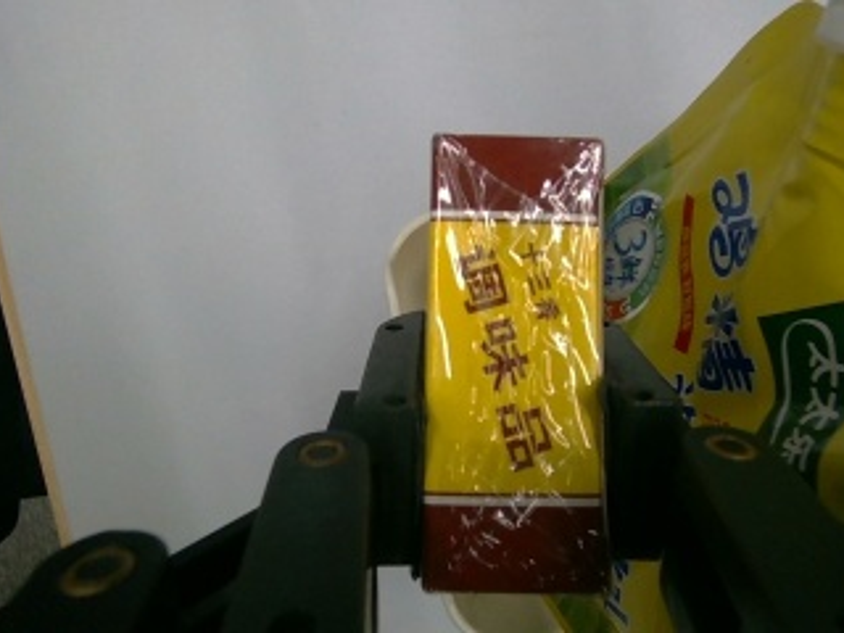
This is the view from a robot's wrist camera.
The overall length of the yellow seasoning box seen at (512, 534) works out to 6 cm.
The z-distance from the camera to the yellow seasoning box seen at (512, 534) is 8 cm.
